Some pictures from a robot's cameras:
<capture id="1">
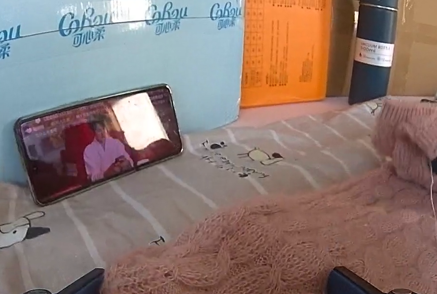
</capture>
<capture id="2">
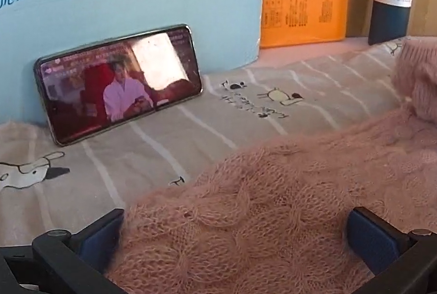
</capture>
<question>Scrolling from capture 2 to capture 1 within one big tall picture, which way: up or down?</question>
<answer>up</answer>
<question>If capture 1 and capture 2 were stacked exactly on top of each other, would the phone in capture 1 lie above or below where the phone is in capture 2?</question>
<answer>below</answer>
